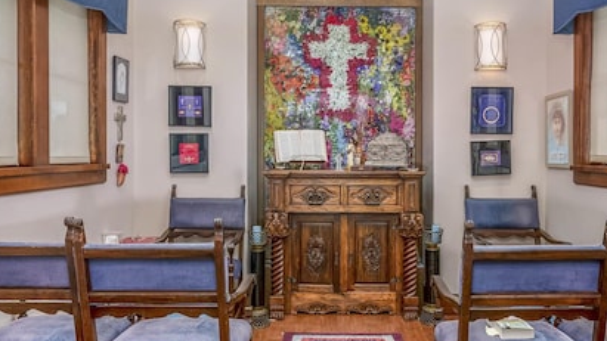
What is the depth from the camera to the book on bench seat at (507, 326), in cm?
220.5
